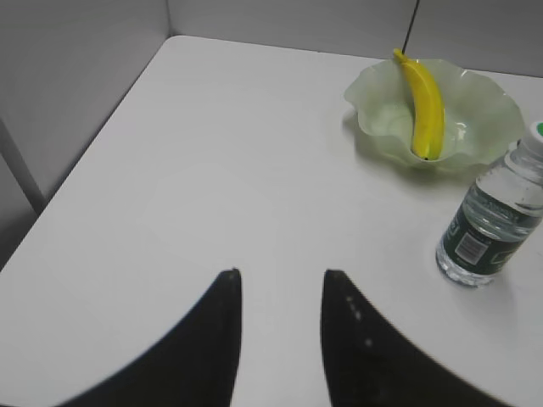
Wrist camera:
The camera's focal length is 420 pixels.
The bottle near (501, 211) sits 0.330 meters from the camera.
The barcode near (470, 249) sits 0.366 meters from the camera.
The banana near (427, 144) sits 0.485 meters from the camera.
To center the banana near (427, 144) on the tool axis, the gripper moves 0.175 meters to the right and 0.052 meters down.
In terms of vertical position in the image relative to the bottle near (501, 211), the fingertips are further down.
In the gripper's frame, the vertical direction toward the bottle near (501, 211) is down.
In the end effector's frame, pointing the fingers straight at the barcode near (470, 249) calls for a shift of 0.169 meters to the right and 0.106 meters down.
